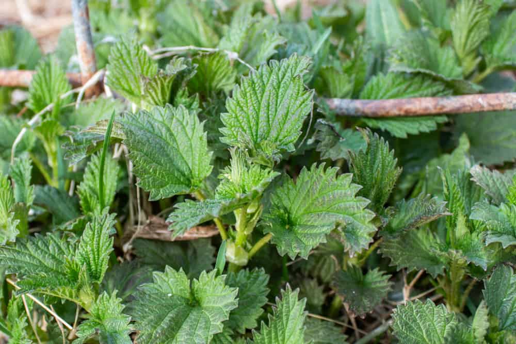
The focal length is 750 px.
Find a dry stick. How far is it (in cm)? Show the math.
Position in the image: (42, 306)
Endpoints: (5, 278), (72, 328)
Span in pixels = √((72 − 5)² + (328 − 278)²) = 84 px
Physical span ≈ 4.0 cm
Distance = focal length × physical span / span in pixels = 750 × 4.0 / 84 = 35.7 cm
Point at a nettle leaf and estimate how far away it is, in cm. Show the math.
Position in the image: (318, 212)
Endpoints: (264, 218), (371, 212)
Span in pixels = √((371 − 264)² + (218 − 212)²) = 107 px
Physical span ≈ 4.9 cm
Distance = focal length × physical span / span in pixels = 750 × 4.9 / 107 = 34.3 cm
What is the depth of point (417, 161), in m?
0.455
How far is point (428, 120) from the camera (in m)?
0.424
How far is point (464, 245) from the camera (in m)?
0.358
